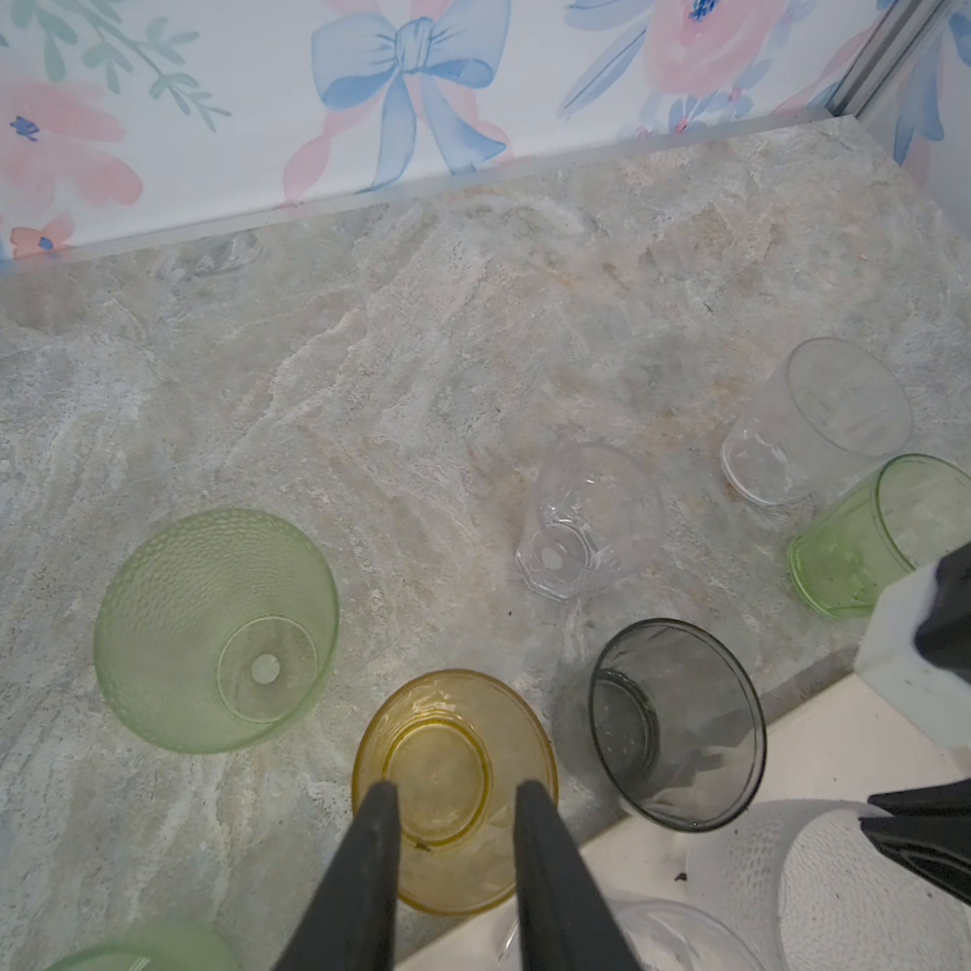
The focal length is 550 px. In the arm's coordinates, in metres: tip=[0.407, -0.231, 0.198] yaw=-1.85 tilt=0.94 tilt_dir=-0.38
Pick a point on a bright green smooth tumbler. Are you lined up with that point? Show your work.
Bright green smooth tumbler: pixel (916, 508)
Spot straight below the gripper: (406, 800)
Error right in the picture ≈ 0.284 m
Error up in the picture ≈ 0.135 m
Picture right, in the arm's axes = (cos(yaw), sin(yaw)) = (cos(-1.85), sin(-1.85)) = (-0.276, -0.961)
Picture up, in the arm's axes = (-sin(yaw), cos(yaw)) = (0.961, -0.276)
Move = error right × picture right + error up × picture up = 0.284 × (-0.276, -0.961) + 0.135 × (0.961, -0.276) = (0.051, -0.310) m
Goal = tip + move = (0.407, -0.231) + (0.051, -0.310) = (0.458, -0.541) m
Distance to move = √(0.051² + (-0.310)²) = 0.314 m
Lined up (within 0.02 m)? 0.314 ≥ 0.02, so no
